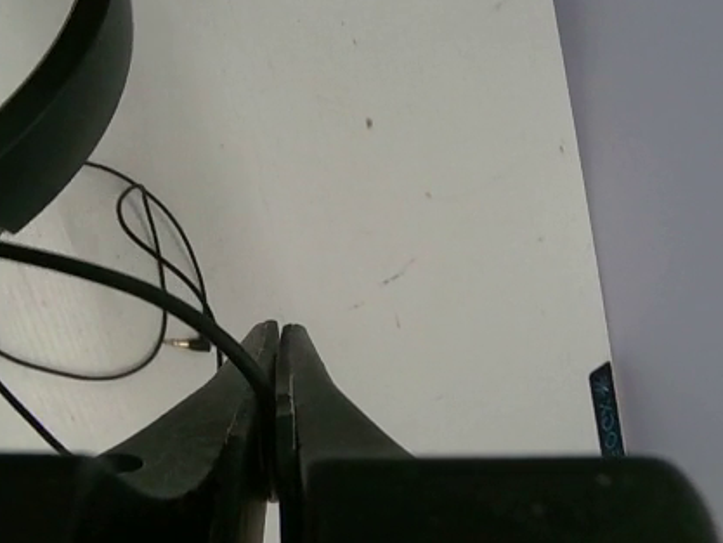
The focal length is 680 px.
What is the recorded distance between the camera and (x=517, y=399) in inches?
23.11

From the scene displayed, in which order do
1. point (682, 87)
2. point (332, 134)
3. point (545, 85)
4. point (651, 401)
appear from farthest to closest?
1. point (651, 401)
2. point (545, 85)
3. point (682, 87)
4. point (332, 134)

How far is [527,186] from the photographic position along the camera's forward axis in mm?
578

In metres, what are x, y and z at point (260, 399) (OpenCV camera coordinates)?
(-0.015, 0.019, 0.101)

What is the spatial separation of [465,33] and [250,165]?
0.703 feet

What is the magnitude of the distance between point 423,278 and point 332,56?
0.17 meters

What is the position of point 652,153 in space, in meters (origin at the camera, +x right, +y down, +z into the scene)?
(0.235, -0.096, 0.567)

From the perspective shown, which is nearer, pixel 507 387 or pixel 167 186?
pixel 167 186

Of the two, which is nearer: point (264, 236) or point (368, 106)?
point (264, 236)

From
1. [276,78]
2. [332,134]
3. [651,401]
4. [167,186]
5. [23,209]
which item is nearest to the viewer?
[23,209]

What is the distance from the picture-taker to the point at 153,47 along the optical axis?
0.38 m

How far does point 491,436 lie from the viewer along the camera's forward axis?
0.57 m

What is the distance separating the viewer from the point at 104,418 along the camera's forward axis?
38.1cm

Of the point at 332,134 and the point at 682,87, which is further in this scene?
the point at 682,87

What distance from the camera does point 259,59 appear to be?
1.393 feet

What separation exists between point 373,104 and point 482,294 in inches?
7.02

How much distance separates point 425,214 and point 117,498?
487 mm

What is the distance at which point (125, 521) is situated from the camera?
0.03 meters

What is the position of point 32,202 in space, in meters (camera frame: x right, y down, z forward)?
(-0.066, -0.014, 0.132)

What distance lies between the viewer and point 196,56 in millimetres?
400

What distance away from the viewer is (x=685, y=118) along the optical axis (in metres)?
0.54

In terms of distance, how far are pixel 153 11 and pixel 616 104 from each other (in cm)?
38.4

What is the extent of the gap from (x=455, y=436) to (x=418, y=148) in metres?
0.23
